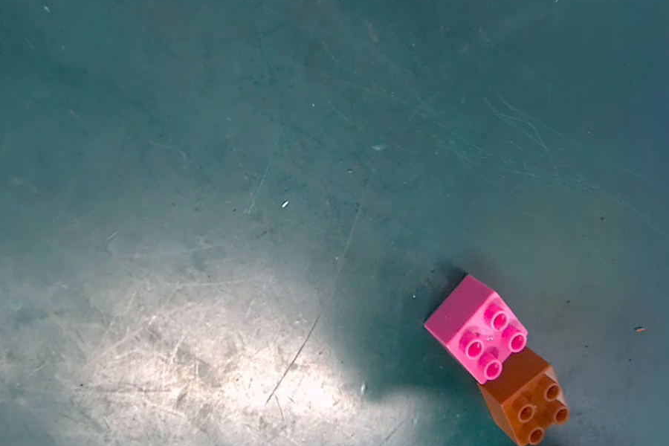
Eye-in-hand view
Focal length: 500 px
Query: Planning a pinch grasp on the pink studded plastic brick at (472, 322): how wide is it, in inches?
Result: Close to 1.5 in.
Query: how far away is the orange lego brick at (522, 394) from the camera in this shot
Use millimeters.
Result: Estimated at 235 mm.
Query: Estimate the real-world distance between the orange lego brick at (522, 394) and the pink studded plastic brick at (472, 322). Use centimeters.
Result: Looks like 5.1 cm.
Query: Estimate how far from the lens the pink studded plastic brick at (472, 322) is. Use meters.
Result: 0.217 m, roughly.
